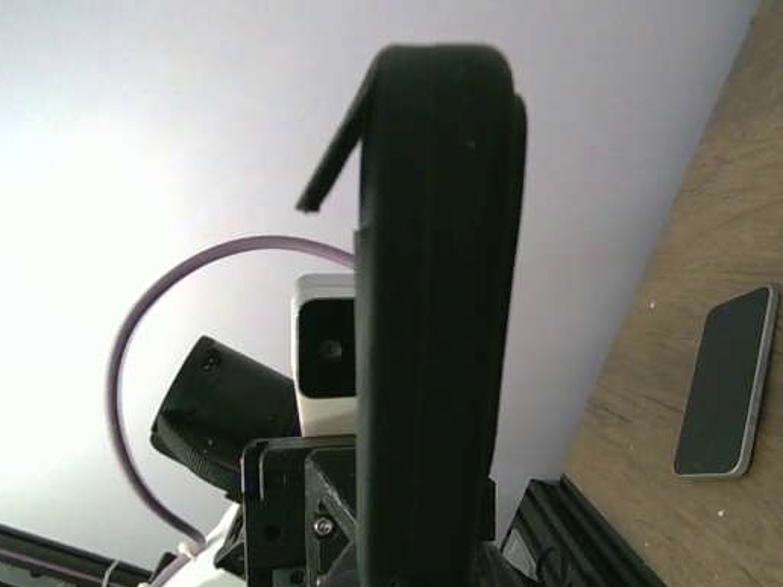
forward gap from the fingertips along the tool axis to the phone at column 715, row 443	28.8 cm
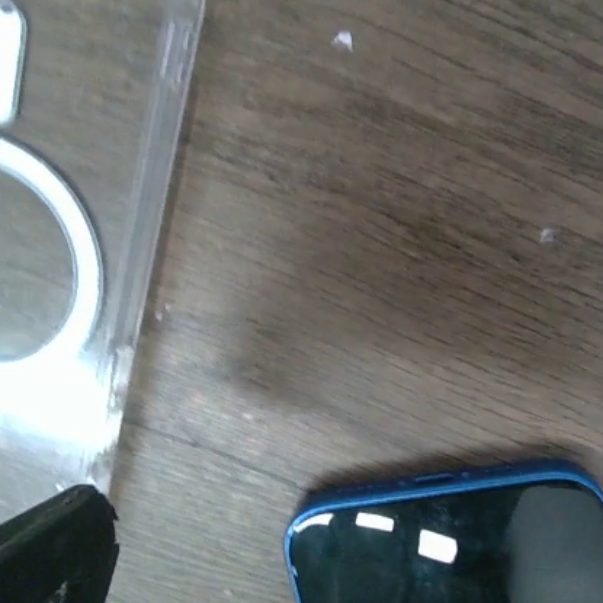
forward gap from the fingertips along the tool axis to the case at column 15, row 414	3.7 cm
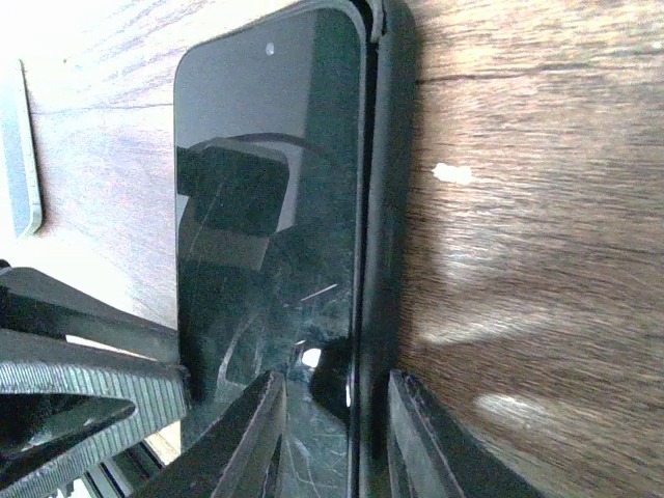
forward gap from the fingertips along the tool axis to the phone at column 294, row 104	2.5 cm
